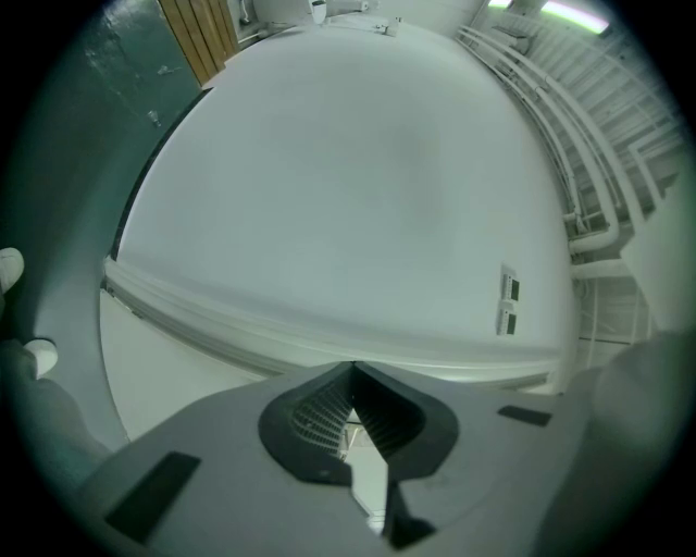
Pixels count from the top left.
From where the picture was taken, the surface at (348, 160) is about 40.8 centimetres away.
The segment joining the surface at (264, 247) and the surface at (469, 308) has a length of 57.5 centimetres.
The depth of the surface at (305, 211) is 38.3 centimetres.
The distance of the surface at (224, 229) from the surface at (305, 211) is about 22.0 centimetres.
